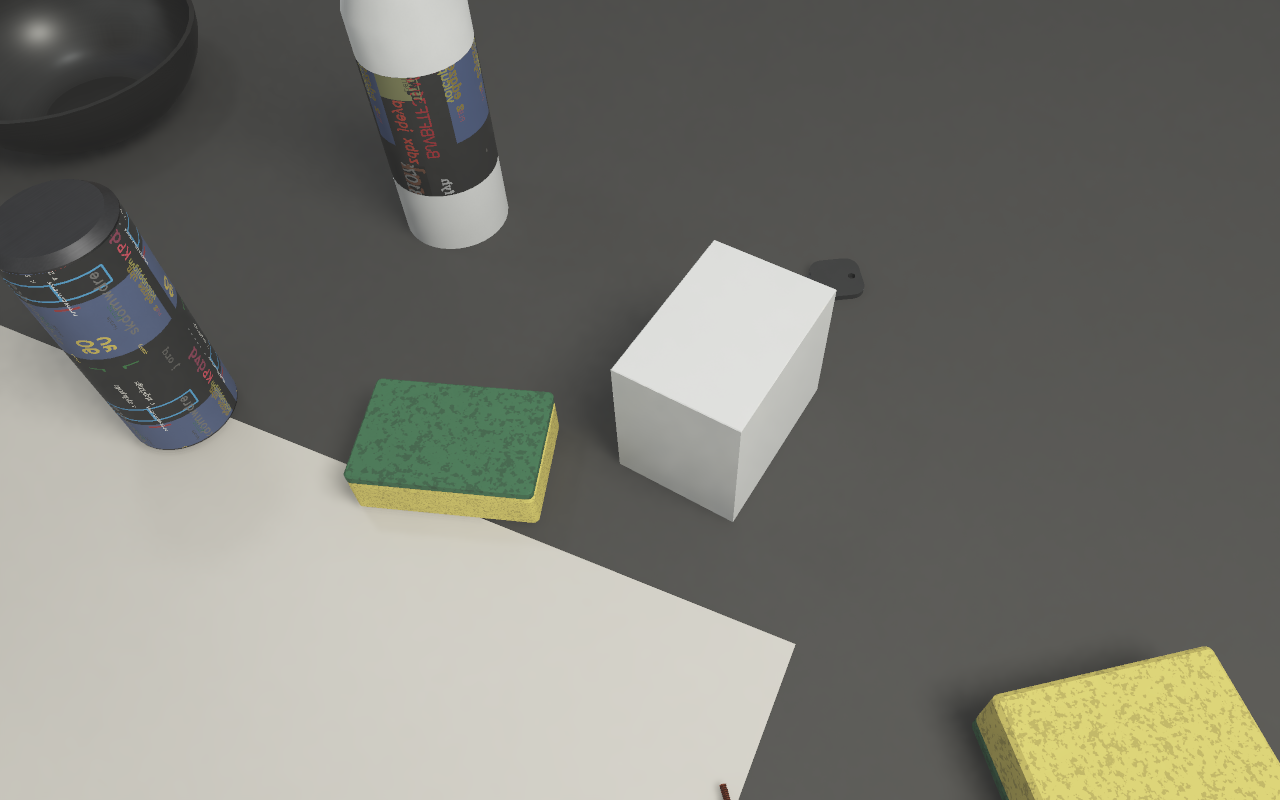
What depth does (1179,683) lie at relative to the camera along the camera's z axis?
35.4 cm

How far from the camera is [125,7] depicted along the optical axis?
65.1 centimetres

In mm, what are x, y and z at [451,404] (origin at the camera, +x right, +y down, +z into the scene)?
(-89, 2, 447)

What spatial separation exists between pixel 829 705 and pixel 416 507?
8.00 inches

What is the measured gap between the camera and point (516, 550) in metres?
0.433

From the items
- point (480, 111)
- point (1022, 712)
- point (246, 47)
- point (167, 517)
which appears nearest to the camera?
point (1022, 712)

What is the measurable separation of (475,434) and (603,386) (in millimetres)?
79

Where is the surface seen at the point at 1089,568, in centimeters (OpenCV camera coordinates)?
(19.8, 7.4, 41.8)

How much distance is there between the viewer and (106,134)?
0.572 metres

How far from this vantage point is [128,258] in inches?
15.30

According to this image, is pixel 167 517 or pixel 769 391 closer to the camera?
pixel 769 391

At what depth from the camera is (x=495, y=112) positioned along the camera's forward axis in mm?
620

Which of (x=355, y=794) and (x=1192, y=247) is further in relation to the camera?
(x=1192, y=247)

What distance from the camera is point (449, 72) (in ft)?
1.511

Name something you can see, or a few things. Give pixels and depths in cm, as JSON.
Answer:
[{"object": "sponge", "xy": [454, 450], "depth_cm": 43.2}, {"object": "key", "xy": [838, 277], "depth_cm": 52.0}]

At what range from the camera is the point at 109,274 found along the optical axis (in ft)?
1.253

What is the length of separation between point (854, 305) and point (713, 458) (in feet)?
0.513
